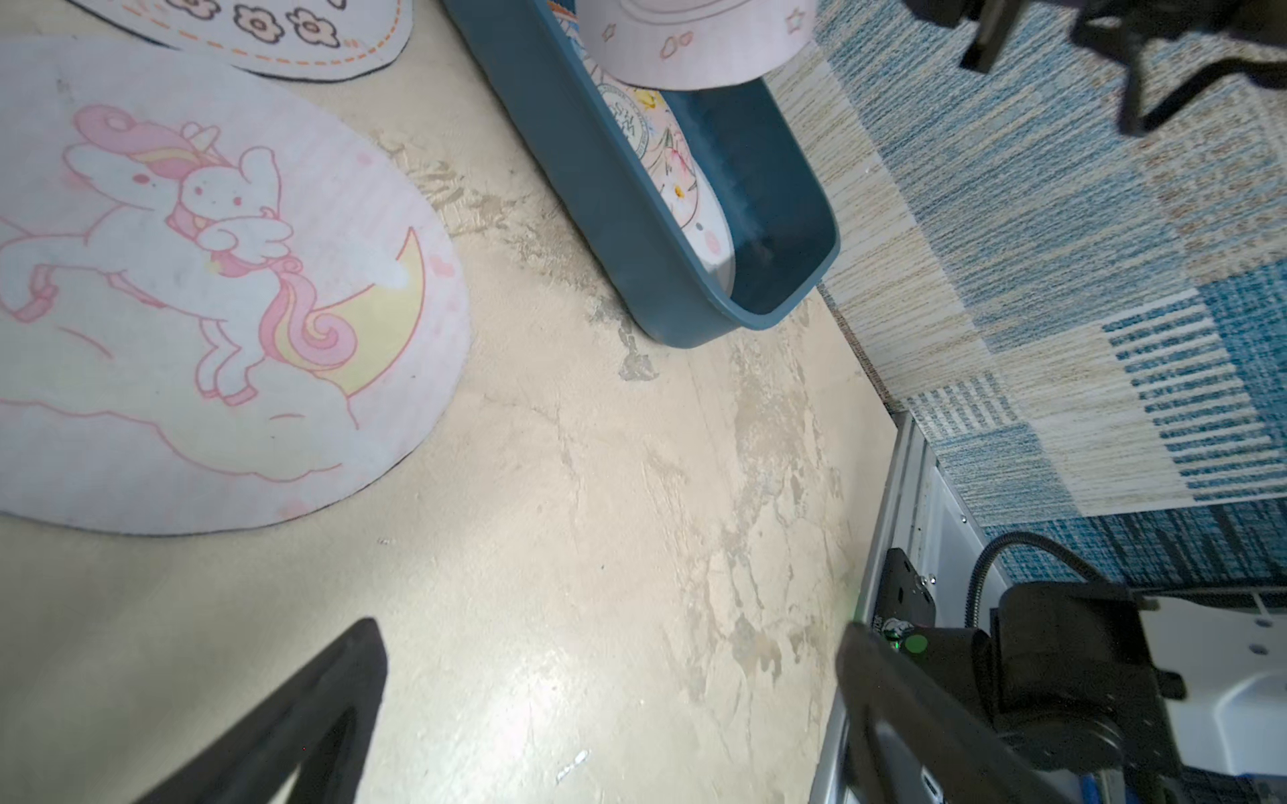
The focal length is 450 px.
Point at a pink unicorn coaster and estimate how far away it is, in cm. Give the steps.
Location: (234, 303)
Edges: (234, 70), (234, 527)
Size in the image = 527 - 70 = 457 px
Real size ≈ 17.4 cm
Distance = focal length × real size / size in the image = 450 × 17.4 / 457 = 17.1 cm
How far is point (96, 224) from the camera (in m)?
0.14
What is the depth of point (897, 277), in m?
0.49
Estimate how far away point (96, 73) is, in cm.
15.6
